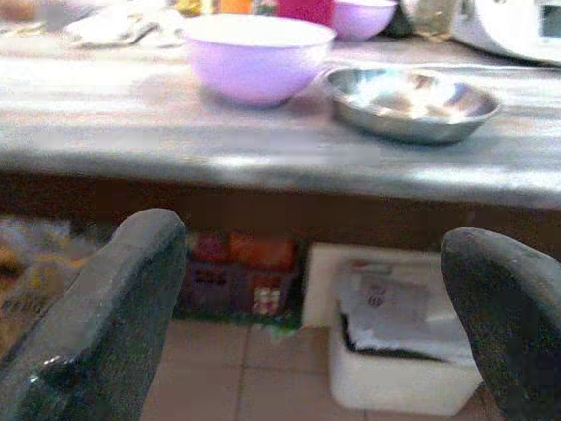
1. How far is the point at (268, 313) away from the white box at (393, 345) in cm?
38.1 cm
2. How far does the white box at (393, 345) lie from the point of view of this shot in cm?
73.2 cm
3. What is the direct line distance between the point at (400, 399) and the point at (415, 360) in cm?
15.3 cm
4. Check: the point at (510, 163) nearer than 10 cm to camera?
No
